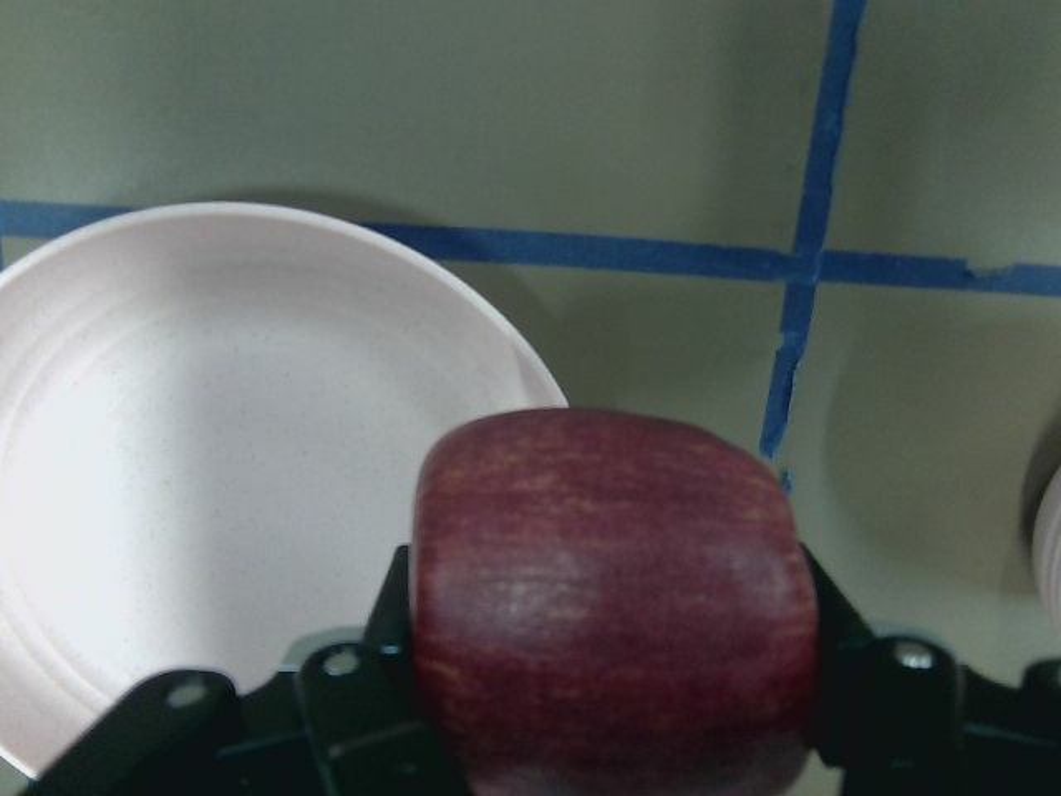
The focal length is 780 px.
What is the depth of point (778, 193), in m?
0.233
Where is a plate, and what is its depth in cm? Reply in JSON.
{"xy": [234, 380], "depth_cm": 22.6}
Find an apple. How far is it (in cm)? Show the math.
Location: (614, 589)
Edge pixels: (411, 602), (814, 602)
Apparent span = 814 - 411 = 403 px
Actual span ~ 6.6 cm
Distance = focal length * actual span / apparent span = 780 * 6.6 / 403 = 12.8 cm
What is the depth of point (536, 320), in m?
0.235
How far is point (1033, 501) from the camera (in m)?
0.272
